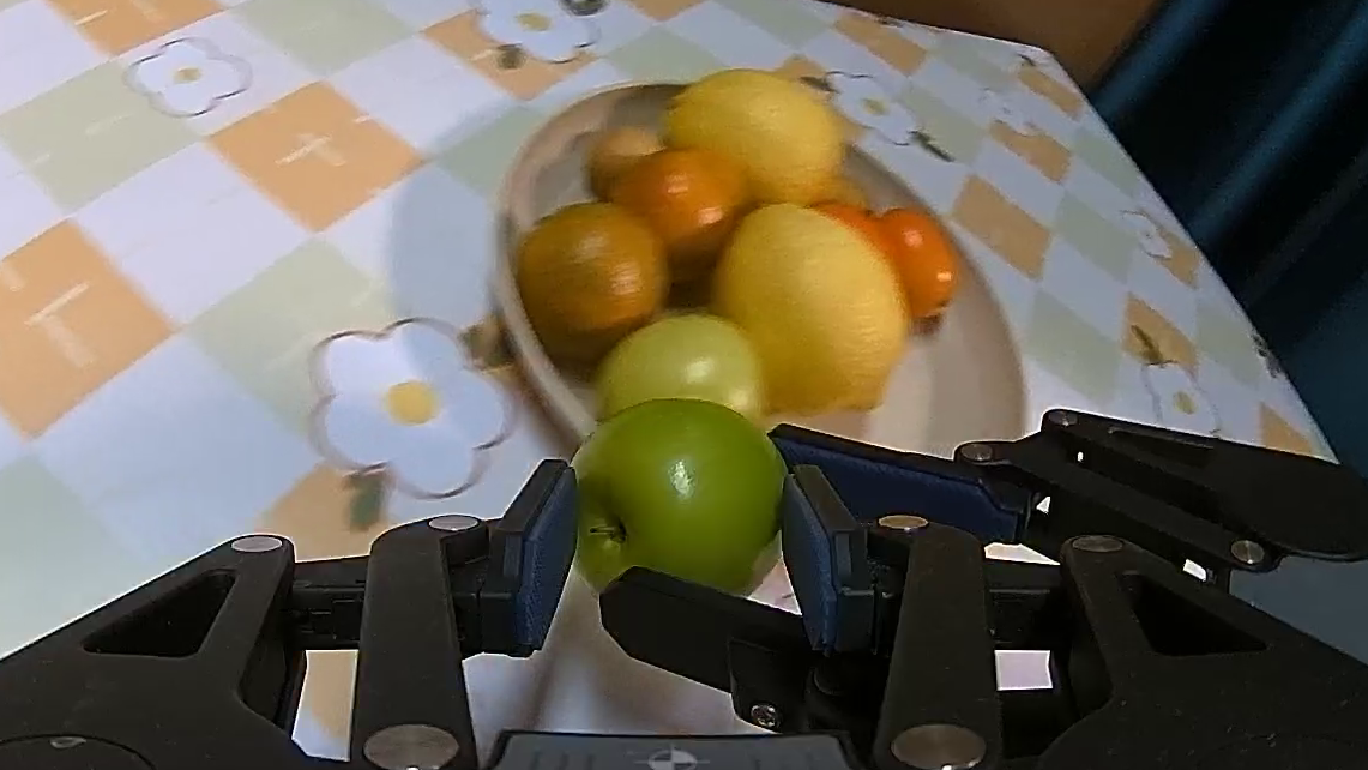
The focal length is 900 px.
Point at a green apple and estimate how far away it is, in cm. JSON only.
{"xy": [679, 358], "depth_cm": 22.6}
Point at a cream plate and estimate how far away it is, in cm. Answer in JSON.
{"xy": [958, 373], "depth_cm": 32.1}
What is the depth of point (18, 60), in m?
0.245
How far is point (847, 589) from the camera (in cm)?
10.3
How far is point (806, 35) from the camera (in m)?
0.477
